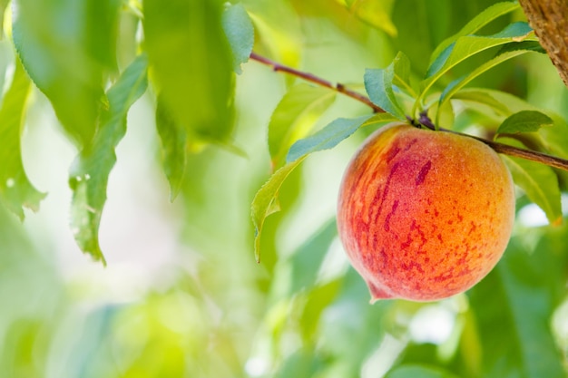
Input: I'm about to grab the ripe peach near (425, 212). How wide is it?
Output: Approx. 0.071 m
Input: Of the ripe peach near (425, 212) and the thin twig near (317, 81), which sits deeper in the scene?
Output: The thin twig
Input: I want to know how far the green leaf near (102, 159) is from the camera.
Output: Approx. 0.472 m
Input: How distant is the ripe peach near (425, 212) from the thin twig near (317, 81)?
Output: Approx. 0.115 m
